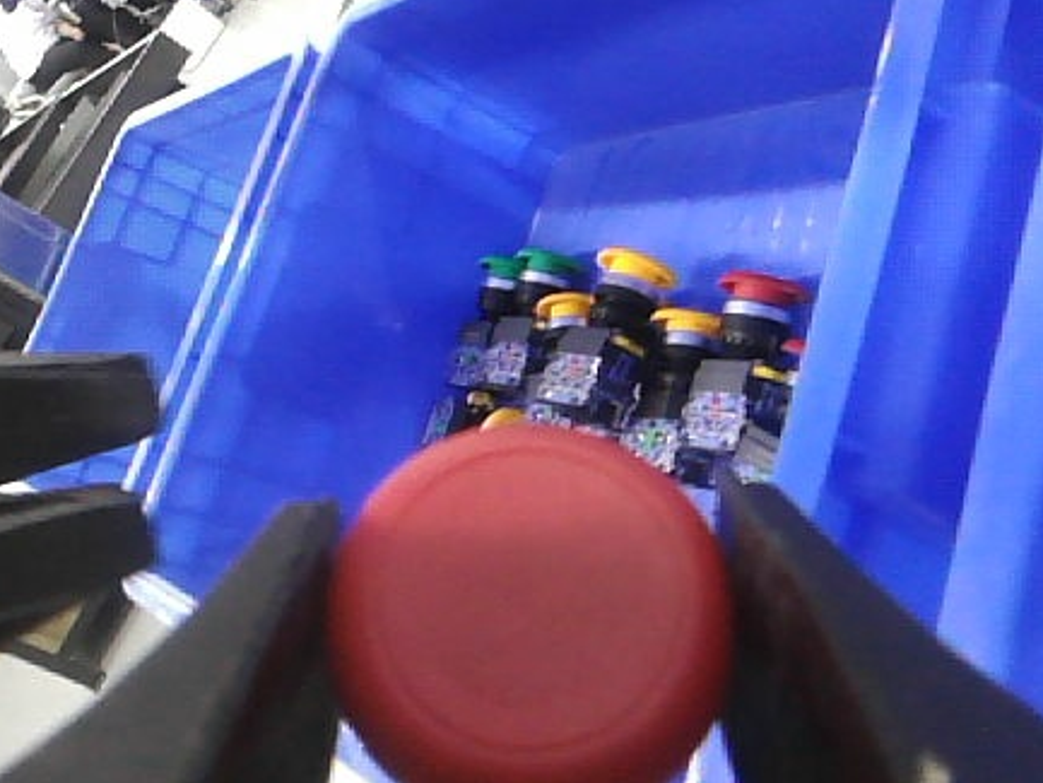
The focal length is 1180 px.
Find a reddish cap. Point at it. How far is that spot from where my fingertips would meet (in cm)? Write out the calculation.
Where the fingertips would meet: pixel (528, 579), depth ≈ 11.7 cm
Reddish cap: pixel (531, 608), depth ≈ 9.7 cm
Forward = object depth − fingertip depth = 9.7 − 11.7 = -2.0 cm
Right of the fingertips ≈ 0.0 cm
Down from the fingertips ≈ -0.3 cm
Distance = √(forward² + right² + down²) = √((-2.0)² + 0.0² + (-0.3)²) = 2.0 cm
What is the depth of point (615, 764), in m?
0.091
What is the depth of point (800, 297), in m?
0.468
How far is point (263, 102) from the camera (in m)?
0.828
